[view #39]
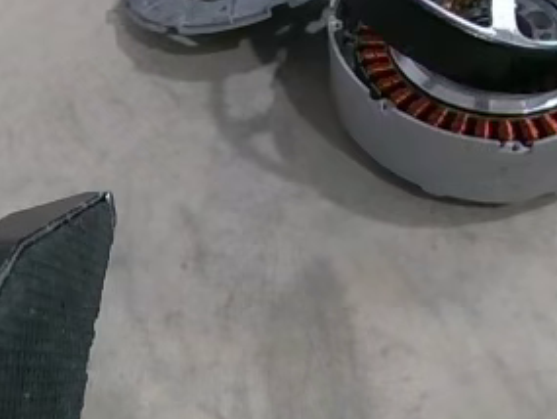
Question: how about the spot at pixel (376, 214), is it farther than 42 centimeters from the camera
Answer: No.

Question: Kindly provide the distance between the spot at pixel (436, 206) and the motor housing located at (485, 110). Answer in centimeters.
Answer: 2.9

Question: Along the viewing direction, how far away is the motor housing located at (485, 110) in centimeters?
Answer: 18.4

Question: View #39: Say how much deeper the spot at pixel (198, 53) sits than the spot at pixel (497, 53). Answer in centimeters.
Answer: 6.3

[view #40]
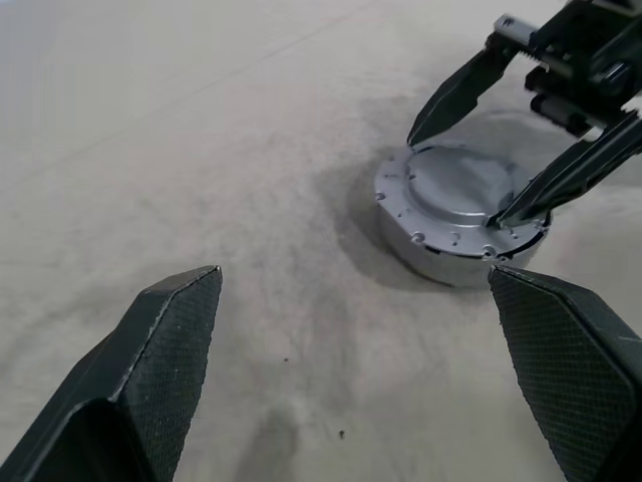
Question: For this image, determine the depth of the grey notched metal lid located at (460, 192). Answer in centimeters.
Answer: 20.8

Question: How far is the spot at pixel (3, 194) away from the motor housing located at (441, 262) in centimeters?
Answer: 28.7

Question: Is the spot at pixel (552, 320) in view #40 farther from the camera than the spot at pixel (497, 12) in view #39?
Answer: No.

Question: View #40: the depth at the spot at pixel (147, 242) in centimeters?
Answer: 23.6

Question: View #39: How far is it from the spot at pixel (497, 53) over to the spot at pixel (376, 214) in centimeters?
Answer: 5.1

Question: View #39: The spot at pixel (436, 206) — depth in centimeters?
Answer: 19.8

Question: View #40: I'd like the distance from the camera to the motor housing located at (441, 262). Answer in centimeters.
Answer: 19.5

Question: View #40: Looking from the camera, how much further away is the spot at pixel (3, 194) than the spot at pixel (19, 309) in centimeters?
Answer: 5.7

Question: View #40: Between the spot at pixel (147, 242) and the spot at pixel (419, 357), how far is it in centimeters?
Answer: 16.8

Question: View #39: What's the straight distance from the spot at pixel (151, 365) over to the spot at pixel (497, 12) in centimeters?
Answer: 11.7

